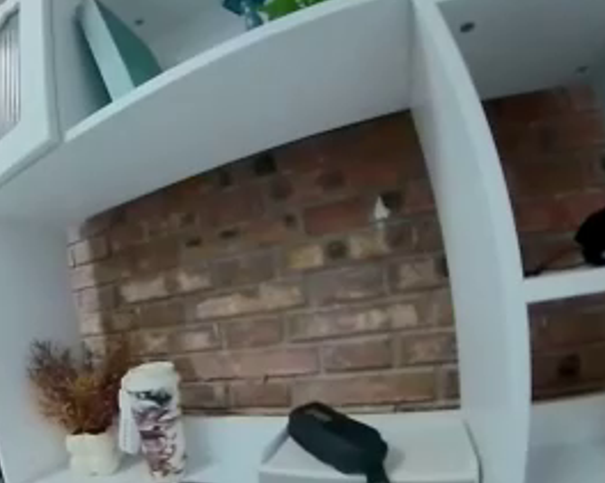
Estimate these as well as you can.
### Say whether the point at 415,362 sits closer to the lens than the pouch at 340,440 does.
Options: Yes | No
No

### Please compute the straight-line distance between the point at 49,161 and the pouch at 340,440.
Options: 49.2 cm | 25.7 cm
49.2 cm

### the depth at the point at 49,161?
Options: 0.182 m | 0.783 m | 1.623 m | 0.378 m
0.378 m

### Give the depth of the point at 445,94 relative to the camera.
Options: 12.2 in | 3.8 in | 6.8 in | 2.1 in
12.2 in

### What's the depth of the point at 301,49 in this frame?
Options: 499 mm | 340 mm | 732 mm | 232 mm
340 mm

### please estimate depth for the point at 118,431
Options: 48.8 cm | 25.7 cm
48.8 cm

